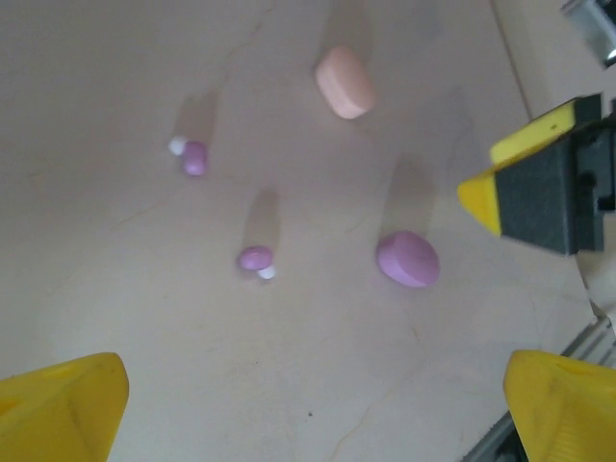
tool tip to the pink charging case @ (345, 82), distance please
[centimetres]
27.3 centimeters.
